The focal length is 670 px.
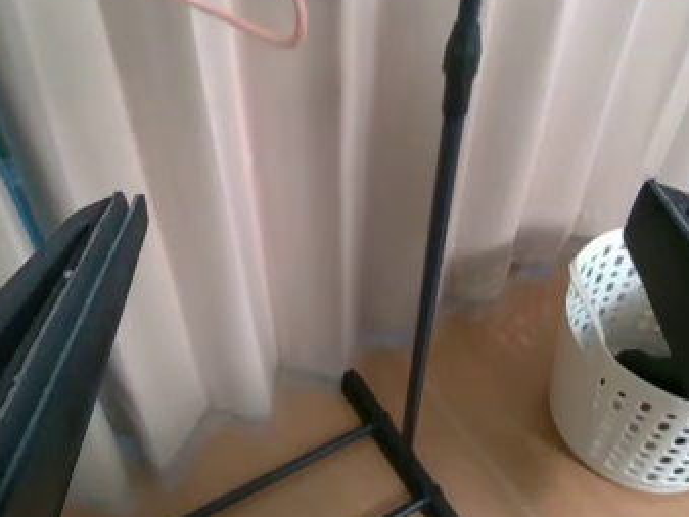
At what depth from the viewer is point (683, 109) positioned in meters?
1.361

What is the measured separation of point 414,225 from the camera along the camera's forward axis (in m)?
1.161

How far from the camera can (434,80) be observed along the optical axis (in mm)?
953

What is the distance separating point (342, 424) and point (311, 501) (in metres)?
0.161

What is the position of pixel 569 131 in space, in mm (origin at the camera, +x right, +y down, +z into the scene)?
(407, -232, 1218)

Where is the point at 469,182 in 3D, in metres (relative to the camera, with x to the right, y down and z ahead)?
(0.219, -0.136, 1.193)

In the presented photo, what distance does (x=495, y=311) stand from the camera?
1.465 m

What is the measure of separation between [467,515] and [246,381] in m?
0.439

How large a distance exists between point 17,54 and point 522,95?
2.446ft

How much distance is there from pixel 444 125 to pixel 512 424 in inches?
30.35

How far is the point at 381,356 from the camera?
4.520ft

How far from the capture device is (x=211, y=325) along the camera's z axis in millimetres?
1041

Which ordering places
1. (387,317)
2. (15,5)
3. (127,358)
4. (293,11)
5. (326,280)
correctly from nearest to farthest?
(15,5) < (293,11) < (127,358) < (326,280) < (387,317)

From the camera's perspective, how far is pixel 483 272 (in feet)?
4.509

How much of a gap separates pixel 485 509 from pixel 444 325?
1.313 ft

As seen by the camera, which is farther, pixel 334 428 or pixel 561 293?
pixel 561 293

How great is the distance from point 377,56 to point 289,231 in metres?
0.293

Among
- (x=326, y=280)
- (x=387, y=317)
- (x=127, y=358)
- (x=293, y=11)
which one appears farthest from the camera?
(x=387, y=317)

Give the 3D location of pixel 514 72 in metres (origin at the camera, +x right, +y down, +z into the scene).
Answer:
(0.262, -0.291, 1.038)

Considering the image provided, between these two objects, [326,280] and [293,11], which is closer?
[293,11]

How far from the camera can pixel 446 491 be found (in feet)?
3.870

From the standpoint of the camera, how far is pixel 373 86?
965 mm

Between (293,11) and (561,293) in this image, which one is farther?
(561,293)
